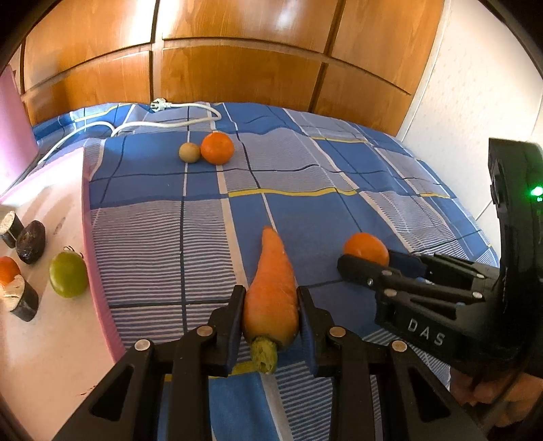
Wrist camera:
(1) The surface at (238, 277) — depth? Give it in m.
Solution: approximately 0.14 m
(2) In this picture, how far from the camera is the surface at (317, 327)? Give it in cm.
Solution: approximately 8 cm
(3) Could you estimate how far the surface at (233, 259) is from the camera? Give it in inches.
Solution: approximately 6 in
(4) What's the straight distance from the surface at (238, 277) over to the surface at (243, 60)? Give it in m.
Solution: approximately 0.45 m
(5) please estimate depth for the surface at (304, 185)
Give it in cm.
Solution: approximately 23 cm
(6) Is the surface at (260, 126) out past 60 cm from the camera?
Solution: no
